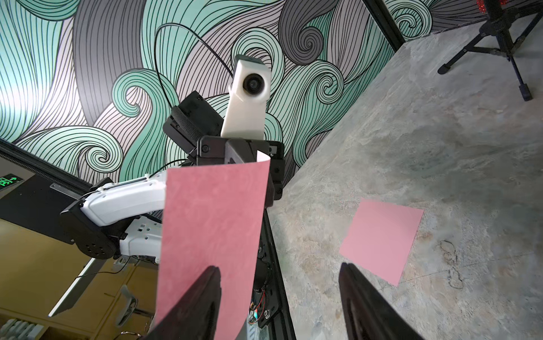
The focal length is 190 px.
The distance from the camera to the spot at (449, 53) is 17.2 inches.
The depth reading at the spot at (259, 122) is 8.5 inches.
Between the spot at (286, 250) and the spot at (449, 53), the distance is 23.1 inches.
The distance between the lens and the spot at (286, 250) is 20.0 inches.
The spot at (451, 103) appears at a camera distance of 14.3 inches.
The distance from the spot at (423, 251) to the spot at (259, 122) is 11.1 inches.
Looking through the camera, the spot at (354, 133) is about 22.1 inches away.
